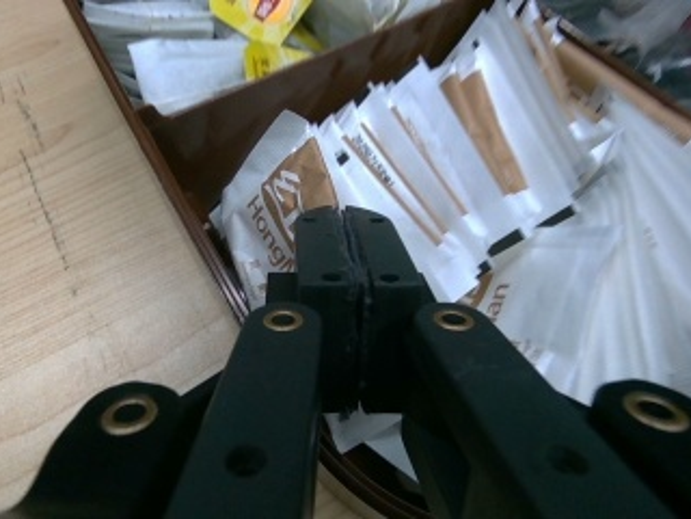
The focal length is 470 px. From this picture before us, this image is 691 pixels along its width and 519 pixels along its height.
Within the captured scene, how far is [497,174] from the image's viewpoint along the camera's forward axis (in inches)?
4.93

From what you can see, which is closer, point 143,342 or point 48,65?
point 143,342

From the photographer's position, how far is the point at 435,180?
0.129 metres

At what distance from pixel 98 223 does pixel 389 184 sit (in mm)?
109

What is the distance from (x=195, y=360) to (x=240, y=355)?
8.5cm

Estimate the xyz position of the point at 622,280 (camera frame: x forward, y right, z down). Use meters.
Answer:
(0.106, 0.060, 0.004)

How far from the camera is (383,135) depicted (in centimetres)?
13.8

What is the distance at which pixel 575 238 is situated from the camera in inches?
4.43

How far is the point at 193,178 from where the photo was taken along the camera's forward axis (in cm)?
13.6

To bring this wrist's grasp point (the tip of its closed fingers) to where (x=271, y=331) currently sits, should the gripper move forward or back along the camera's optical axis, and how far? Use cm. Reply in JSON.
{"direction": "back", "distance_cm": 3.4}

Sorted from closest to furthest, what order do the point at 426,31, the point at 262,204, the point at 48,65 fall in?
the point at 262,204 → the point at 426,31 → the point at 48,65

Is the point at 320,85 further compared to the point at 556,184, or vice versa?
the point at 320,85

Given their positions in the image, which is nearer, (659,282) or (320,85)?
(659,282)

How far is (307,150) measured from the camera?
128 millimetres

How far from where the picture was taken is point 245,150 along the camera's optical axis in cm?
14.5

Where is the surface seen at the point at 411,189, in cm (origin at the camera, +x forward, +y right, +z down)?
(12.9, 1.7, -1.9)

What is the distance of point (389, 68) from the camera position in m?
0.151

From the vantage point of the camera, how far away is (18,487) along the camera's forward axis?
0.123 m

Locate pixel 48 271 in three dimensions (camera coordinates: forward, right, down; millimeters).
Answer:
(155, -104, 4)

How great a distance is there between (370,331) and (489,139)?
73 mm

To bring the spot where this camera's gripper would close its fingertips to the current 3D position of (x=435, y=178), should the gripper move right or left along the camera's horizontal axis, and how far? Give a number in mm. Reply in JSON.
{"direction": "right", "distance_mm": 28}

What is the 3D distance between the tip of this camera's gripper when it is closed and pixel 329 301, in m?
0.027

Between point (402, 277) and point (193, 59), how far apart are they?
4.03 inches

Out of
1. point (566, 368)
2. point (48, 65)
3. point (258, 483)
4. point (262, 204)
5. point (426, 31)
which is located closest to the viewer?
point (258, 483)

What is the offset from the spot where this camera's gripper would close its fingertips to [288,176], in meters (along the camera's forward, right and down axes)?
(0.017, -0.011, -0.018)

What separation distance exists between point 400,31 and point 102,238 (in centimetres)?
12.3

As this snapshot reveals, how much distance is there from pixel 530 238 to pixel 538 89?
45 millimetres
